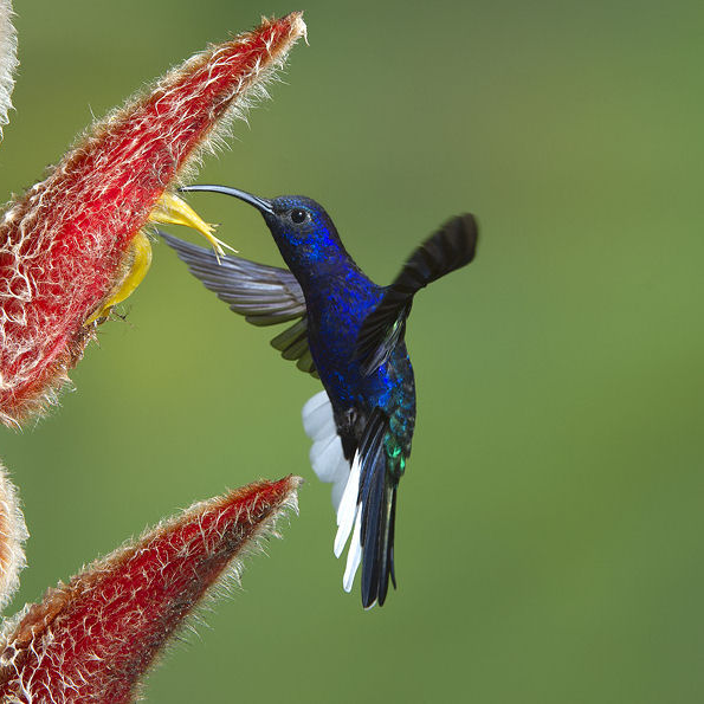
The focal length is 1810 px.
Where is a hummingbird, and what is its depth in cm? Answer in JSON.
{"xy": [341, 359], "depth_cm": 45.6}
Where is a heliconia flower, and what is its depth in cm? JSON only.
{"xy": [38, 252], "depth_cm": 36.1}
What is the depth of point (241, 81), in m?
0.359
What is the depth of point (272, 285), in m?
0.495
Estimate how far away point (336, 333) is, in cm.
44.9
